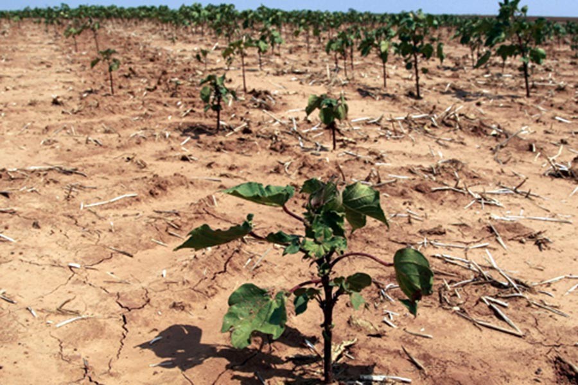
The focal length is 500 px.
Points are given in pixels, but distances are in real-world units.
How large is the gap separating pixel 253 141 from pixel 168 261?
3122 mm

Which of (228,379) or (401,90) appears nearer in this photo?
(228,379)

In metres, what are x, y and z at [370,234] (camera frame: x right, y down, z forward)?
(0.76, 0.39, 4.59)

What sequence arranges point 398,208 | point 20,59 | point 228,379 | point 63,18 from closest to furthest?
point 228,379, point 398,208, point 20,59, point 63,18

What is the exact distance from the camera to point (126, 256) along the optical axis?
13.5 ft

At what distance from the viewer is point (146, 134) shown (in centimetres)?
704

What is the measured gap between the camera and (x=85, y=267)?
3906mm

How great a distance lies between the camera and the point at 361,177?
5801mm

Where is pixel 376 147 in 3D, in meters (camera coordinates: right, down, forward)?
(1.19, -0.61, 6.81)

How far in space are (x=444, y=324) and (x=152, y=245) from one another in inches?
97.1

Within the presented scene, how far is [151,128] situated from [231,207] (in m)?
2.91

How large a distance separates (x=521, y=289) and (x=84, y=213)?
3.87 m

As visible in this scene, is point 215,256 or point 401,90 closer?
point 215,256

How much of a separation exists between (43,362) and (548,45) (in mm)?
22945

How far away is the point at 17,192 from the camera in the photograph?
5.04 m

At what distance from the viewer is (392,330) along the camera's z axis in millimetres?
3307

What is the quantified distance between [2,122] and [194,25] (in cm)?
1963

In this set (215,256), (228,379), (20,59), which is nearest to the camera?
(228,379)

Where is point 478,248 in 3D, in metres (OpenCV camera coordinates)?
(1.68, 0.50, 4.39)

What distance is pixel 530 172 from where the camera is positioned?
20.3 ft

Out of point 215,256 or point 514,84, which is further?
point 514,84

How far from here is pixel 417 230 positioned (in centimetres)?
469

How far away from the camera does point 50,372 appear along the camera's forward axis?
9.33ft
